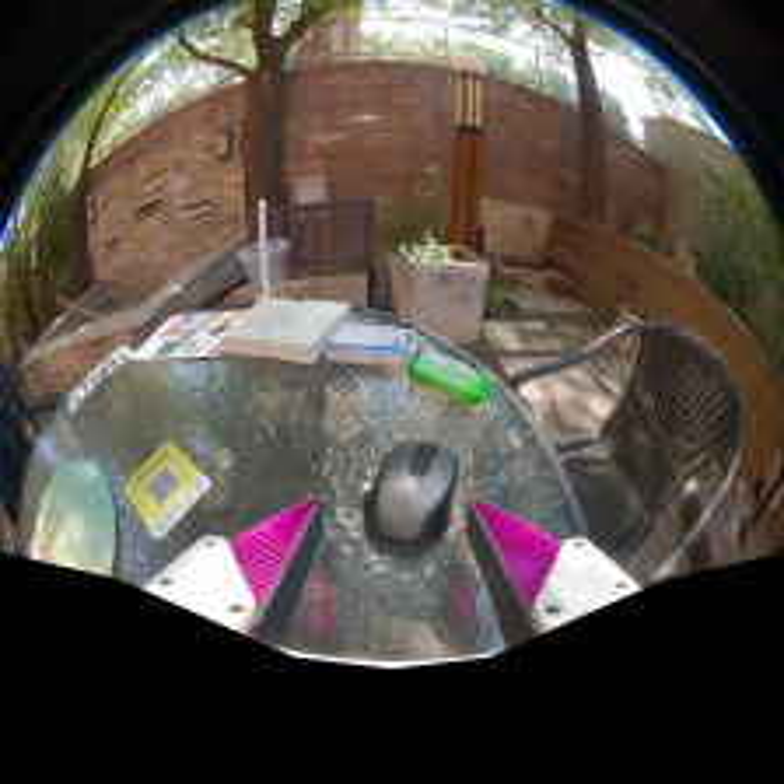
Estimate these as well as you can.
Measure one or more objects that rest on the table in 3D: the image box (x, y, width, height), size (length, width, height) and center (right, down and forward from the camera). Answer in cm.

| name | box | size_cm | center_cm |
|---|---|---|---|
| gray computer mouse | [364, 441, 94, 115] | [8.2, 5.6, 3.7] | [1.6, 7.5, 21.4] |

